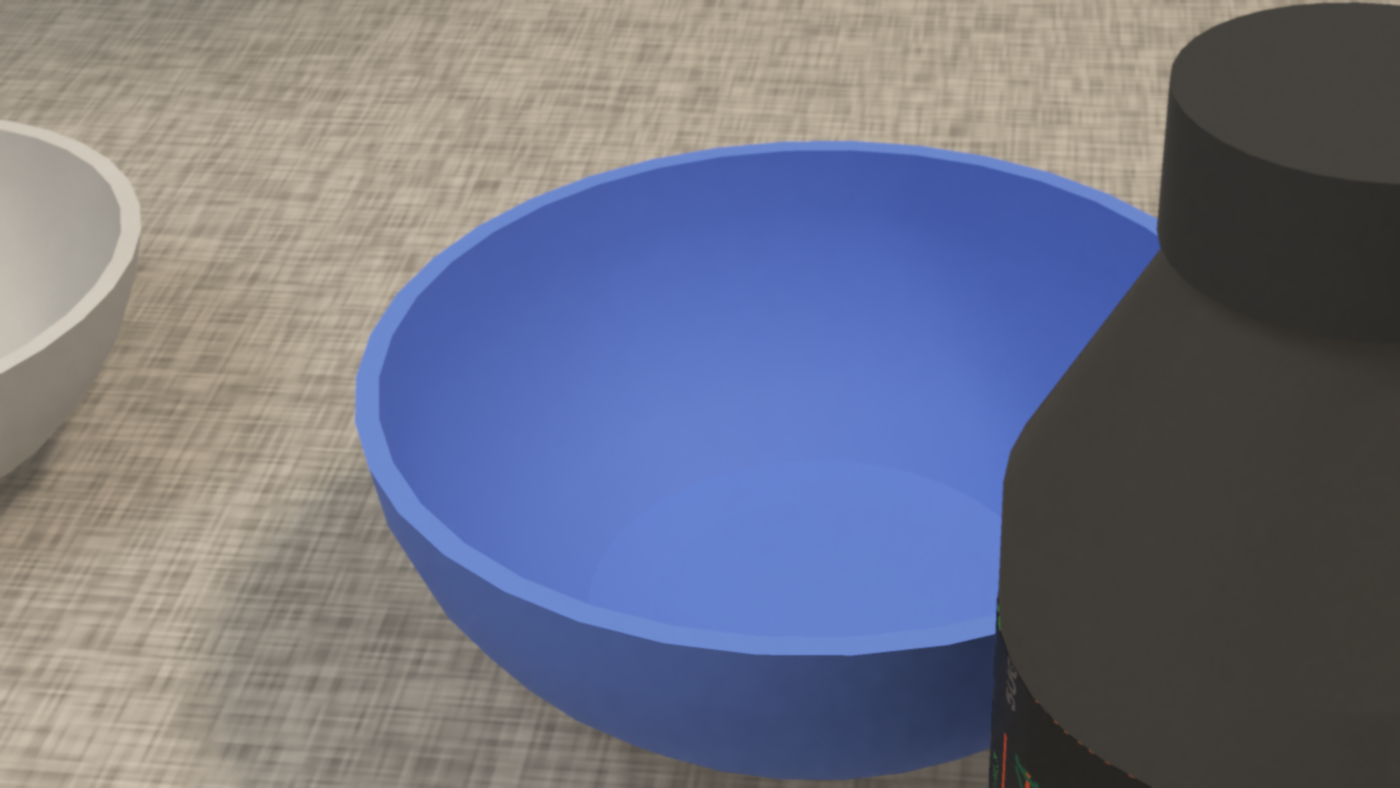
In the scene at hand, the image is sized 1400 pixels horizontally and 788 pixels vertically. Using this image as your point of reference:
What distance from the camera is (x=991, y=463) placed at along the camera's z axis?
32.6cm

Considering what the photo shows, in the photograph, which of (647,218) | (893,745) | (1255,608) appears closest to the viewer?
(1255,608)

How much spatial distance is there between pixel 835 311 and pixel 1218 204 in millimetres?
178

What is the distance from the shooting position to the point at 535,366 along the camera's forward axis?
0.32 m

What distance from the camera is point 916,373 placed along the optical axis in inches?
13.19

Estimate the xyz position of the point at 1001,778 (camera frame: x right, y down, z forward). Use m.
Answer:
(0.027, 0.034, 0.199)

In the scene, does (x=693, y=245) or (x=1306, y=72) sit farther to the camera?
(x=693, y=245)

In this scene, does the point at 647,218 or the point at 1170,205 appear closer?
the point at 1170,205

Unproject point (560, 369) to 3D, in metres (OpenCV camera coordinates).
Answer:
(-0.021, -0.004, 0.326)

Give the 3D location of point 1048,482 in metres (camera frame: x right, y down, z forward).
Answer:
(0.028, 0.007, 0.181)

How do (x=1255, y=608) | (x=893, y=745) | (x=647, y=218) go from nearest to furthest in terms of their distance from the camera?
(x=1255, y=608) < (x=893, y=745) < (x=647, y=218)

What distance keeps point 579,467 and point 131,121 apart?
0.17 m

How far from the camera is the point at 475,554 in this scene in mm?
254

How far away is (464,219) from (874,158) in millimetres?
105

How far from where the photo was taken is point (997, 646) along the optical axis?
0.20m

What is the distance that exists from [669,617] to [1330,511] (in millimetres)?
153

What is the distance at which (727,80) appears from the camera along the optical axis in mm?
453

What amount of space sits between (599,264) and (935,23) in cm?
16.7

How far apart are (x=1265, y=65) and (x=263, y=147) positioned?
29.9cm

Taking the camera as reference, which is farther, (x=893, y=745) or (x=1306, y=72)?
(x=893, y=745)

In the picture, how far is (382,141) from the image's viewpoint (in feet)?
1.43

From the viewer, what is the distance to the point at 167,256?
40.3cm

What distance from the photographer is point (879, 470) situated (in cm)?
33.2
